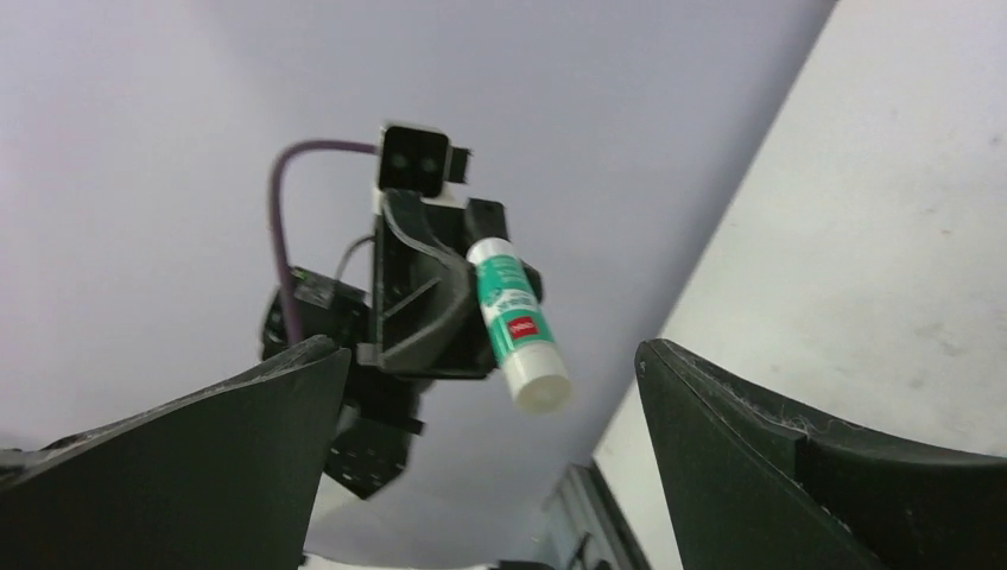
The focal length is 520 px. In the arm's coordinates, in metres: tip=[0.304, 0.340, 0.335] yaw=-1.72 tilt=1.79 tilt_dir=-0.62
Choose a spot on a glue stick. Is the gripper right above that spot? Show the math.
Glue stick: at (530, 359)
Where the gripper would land: (536, 368)
Gap right in the picture ≈ 0.000 m
Gap up in the picture ≈ 0.004 m
Picture right, in the arm's axes = (cos(yaw), sin(yaw)) = (cos(-1.72), sin(-1.72)) = (-0.149, -0.989)
Picture up, in the arm's axes = (-sin(yaw), cos(yaw)) = (0.989, -0.149)
Move = gap right × picture right + gap up × picture up = 0.000 × (-0.149, -0.989) + 0.004 × (0.989, -0.149) = (0.004, -0.001) m
New position = tip + move = (0.304, 0.340) + (0.004, -0.001) = (0.308, 0.339) m
Length of the move = √(0.004² + (-0.001)²) = 0.004 m
Lined up (within 0.02 m)? 0.004 < 0.02, so yes
